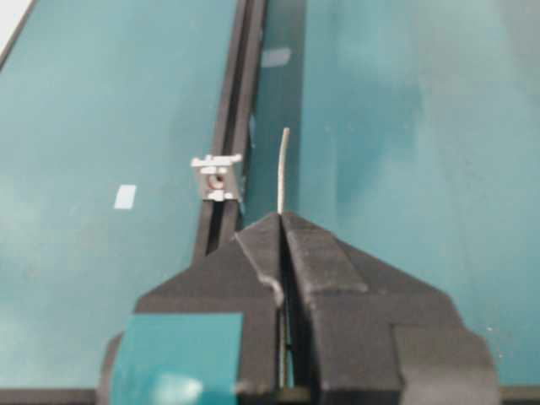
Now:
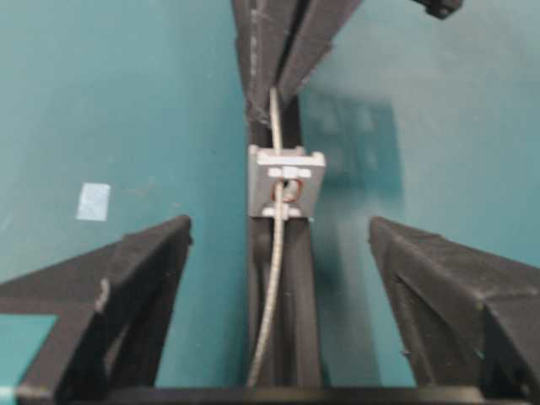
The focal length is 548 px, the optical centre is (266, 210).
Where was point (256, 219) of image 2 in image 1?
[205, 201]
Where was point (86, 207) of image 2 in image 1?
[120, 200]
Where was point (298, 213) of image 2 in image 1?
[230, 196]
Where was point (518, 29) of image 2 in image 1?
[466, 49]
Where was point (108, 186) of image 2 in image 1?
[135, 186]
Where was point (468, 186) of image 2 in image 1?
[390, 177]
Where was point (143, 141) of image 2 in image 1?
[161, 156]
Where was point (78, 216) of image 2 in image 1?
[115, 206]
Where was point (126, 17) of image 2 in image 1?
[160, 68]
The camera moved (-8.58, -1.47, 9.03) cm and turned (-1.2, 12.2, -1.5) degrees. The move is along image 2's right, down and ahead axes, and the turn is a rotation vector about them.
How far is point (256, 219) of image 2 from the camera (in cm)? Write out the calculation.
In image 1: (205, 201)
Lens distortion: small
Without the rotation = (205, 201) rotated by (1.2, -12.2, 1.5) degrees = (82, 186)
Disparity in x = 82 - 256 = -174 px
Pixels from centre = 82 - 266 = -184 px
Depth = (focal length * move right - pixels from centre * move ahead) / disparity = (548 * (-8.58) - (-184) * 9.03) / (-174) = (-4701.84 - (-1661.52)) / (-174) = -3040.32 / (-174) = 17.5 cm
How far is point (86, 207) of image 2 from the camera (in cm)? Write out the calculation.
In image 1: (120, 200)
Lens distortion: small
Without the rotation = (120, 200) rotated by (1.2, -12.2, 1.5) degrees = (-14, 181)
Disparity in x = -14 - 86 = -100 px
Pixels from centre = -14 - 266 = -280 px
Depth = (focal length * move right - pixels from centre * move ahead) / disparity = (548 * (-8.58) - (-280) * 9.03) / (-100) = (-4701.84 - (-2528.4)) / (-100) = -2173.44 / (-100) = 21.7 cm
